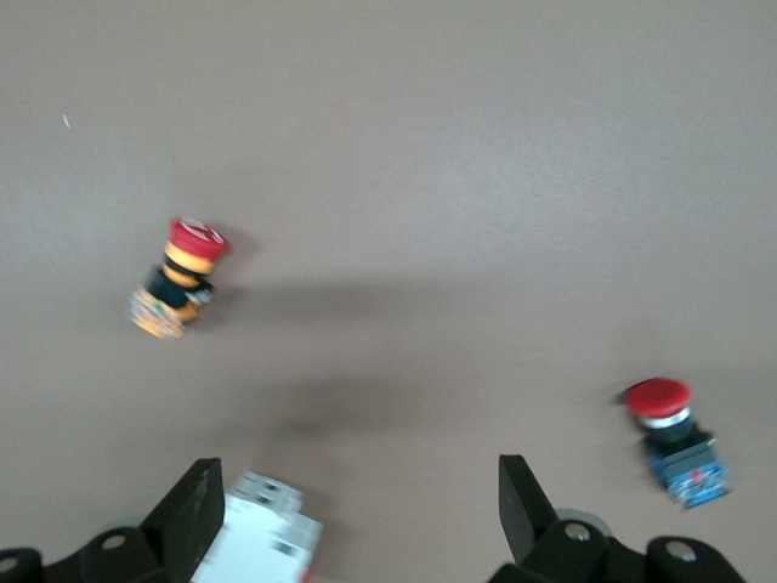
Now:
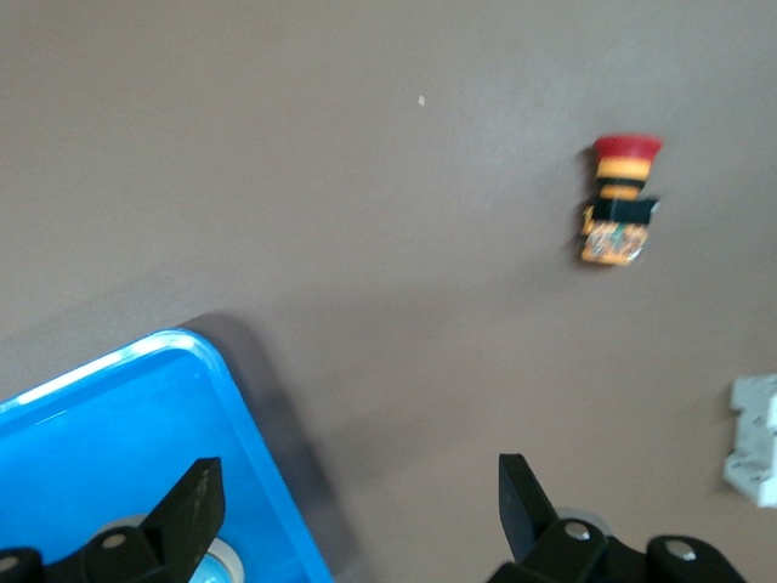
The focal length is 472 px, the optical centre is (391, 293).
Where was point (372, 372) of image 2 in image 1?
out of view
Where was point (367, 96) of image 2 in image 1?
[18, 92]
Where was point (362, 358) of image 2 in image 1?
out of view
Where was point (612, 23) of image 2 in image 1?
[245, 123]
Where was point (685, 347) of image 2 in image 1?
[218, 427]
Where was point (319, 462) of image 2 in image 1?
out of view
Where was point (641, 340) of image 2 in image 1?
[183, 405]
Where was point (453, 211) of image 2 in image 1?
[61, 226]
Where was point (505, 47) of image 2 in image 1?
[149, 103]
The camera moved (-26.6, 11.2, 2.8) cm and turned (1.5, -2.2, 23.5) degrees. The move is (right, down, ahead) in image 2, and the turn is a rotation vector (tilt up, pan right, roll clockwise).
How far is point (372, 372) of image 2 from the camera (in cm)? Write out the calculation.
In image 1: out of view, so can't triangulate
Depth ~ 33.5 cm
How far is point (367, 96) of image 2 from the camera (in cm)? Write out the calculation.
In image 1: (18, 92)
Lens distortion: small
Corrected for the turn = (18, 92) rotated by (-1.5, 2.2, -23.5) degrees = (4, 267)
Parallax in x = 4 - 367 = -363 px
Pixels from centre = 4 - 391 = -387 px
Depth = (focal length * move right - pixels from centre * move ahead) / parallax = (472 * (-26.6) - (-387) * 2.8) / (-363) = (-12555.2 - (-1083.6)) / (-363) = -11471.6 / (-363) = 31.6 cm
